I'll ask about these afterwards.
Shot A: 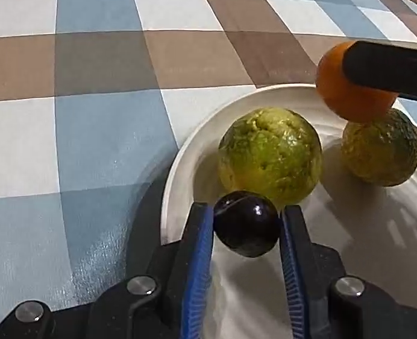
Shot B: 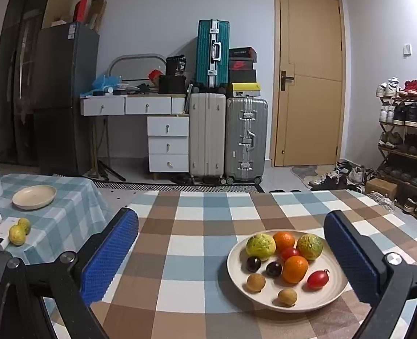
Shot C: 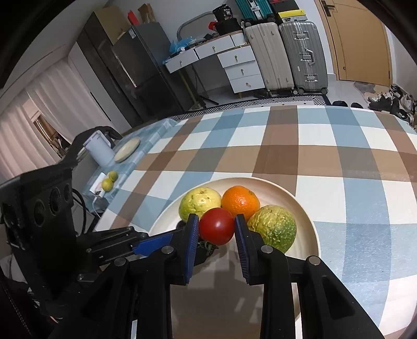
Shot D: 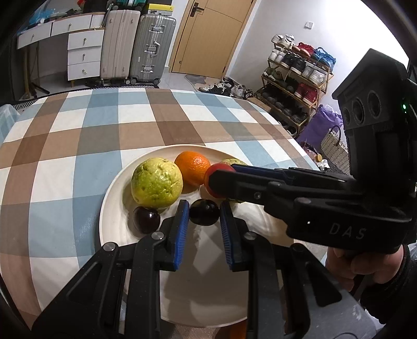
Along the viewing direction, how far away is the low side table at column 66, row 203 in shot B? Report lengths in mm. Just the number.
739
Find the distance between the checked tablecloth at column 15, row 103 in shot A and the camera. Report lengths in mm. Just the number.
204
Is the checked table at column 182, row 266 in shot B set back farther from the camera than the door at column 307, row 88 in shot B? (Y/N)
N
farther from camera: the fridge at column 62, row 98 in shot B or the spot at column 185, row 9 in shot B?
spot at column 185, row 9 in shot B
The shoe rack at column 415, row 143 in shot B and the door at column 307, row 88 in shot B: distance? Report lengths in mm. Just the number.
1584
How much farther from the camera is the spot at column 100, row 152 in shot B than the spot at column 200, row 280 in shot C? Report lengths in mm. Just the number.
2294
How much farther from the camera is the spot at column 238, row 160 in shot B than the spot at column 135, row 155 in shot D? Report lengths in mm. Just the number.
1810
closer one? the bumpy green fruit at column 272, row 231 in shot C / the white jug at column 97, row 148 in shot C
bumpy green fruit
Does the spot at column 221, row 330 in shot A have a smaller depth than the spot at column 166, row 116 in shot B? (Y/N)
Y
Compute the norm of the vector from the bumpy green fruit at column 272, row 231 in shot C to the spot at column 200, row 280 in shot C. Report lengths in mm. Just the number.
104
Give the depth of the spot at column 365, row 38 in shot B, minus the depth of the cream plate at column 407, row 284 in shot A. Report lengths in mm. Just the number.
1825
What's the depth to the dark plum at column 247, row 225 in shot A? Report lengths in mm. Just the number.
126
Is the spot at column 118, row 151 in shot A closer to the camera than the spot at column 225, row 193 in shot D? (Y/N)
N
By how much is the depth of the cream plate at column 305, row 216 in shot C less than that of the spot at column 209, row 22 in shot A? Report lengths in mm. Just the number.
165
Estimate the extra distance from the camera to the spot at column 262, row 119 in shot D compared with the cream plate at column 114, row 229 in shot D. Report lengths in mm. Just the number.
347
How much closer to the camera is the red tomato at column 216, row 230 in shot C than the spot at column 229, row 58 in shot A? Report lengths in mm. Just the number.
160
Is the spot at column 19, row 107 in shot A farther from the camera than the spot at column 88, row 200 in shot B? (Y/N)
N
